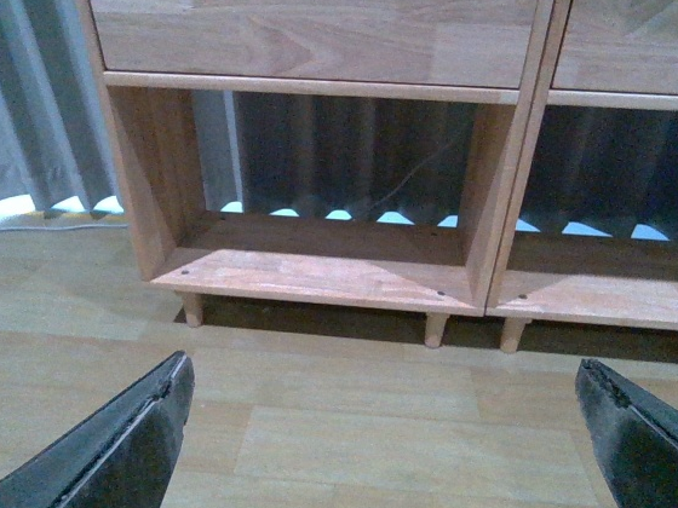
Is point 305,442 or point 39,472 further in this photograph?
point 305,442

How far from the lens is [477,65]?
617 mm

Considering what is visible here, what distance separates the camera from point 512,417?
75.1 centimetres

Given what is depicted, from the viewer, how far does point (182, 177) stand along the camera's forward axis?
0.937 metres

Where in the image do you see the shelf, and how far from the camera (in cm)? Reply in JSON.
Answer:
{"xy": [317, 22], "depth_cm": 61.1}

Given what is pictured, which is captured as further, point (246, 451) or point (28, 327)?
point (28, 327)

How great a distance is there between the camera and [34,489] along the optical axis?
0.205 ft

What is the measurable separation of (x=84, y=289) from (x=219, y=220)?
31.3cm

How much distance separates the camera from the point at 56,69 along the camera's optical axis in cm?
105.0

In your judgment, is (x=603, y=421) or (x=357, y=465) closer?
(x=603, y=421)

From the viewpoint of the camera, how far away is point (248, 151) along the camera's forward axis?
3.462ft

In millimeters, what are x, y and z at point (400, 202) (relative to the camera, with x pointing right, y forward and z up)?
(137, 1087, 114)

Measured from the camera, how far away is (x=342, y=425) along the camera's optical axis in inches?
28.97

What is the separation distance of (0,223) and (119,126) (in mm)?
745

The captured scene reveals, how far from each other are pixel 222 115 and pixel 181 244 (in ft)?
0.938

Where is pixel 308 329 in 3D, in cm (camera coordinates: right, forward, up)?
(-5.8, 91.5, -14.4)

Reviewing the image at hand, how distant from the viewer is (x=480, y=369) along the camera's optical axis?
0.836m

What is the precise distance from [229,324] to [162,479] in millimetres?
860
